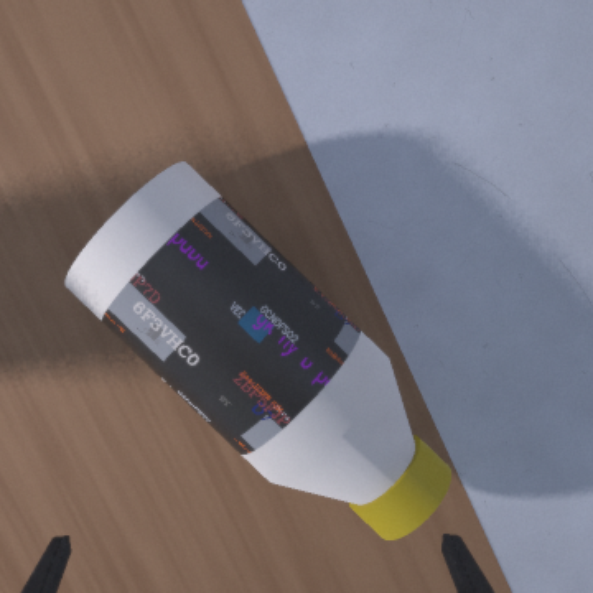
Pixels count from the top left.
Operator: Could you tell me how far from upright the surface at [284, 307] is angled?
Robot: 43 degrees
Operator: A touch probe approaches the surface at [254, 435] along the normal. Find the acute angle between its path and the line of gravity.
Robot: 27 degrees
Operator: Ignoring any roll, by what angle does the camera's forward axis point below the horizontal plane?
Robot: 79 degrees
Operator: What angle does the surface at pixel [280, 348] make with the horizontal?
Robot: 26 degrees
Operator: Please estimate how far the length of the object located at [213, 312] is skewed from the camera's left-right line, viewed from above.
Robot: 44 degrees
